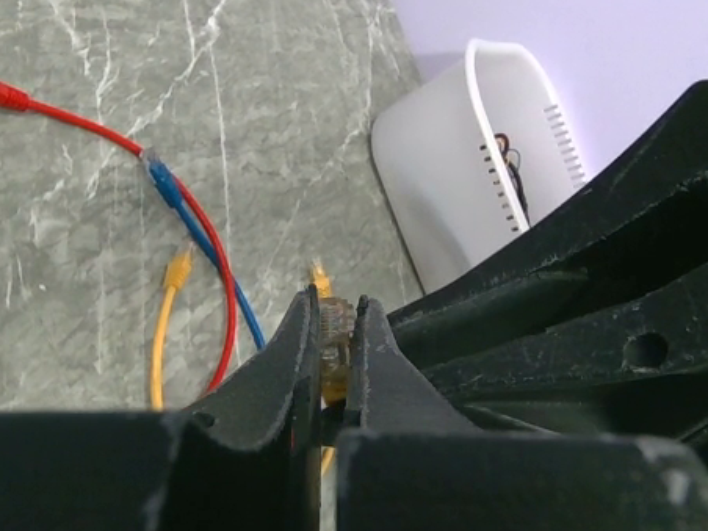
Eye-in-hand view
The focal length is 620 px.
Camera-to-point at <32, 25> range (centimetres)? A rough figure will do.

approx. 39cm

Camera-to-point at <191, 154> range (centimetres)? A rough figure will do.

approx. 47cm

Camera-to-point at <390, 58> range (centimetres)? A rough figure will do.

approx. 77cm

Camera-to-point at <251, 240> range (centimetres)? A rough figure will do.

approx. 49cm

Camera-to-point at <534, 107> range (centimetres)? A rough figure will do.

approx. 76cm

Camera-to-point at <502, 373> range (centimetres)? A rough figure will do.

approx. 14cm

